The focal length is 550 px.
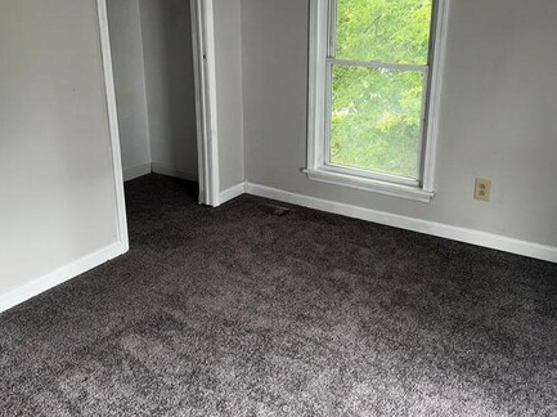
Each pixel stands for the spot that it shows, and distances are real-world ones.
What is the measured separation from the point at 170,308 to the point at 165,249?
0.60 m

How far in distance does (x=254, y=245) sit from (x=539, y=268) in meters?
1.52

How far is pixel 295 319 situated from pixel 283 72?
1.64 meters

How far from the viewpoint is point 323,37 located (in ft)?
10.5

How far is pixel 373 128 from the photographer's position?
3.29 meters

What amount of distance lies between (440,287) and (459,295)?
102 millimetres

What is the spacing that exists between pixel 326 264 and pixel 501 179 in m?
1.03

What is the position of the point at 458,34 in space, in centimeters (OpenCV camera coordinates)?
(92, -89, 276)

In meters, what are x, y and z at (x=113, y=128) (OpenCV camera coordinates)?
(-0.84, -0.41, 2.81)

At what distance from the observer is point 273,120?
359 cm

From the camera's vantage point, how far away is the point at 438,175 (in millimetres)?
3106

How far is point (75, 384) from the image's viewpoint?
6.89ft

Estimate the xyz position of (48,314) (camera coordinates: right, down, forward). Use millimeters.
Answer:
(-1032, 472, 2525)

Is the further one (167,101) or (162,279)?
(167,101)

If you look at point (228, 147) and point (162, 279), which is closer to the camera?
point (162, 279)

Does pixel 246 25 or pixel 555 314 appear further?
pixel 246 25

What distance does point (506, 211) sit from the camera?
296 cm

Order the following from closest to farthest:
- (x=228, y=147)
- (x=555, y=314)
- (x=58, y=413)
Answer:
(x=58, y=413) < (x=555, y=314) < (x=228, y=147)

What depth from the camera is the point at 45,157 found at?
2.54 metres

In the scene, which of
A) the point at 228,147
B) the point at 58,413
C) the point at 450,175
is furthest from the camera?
the point at 228,147

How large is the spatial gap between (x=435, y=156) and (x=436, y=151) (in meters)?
0.03

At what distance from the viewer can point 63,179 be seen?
266cm

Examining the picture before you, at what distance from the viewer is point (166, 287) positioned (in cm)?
274
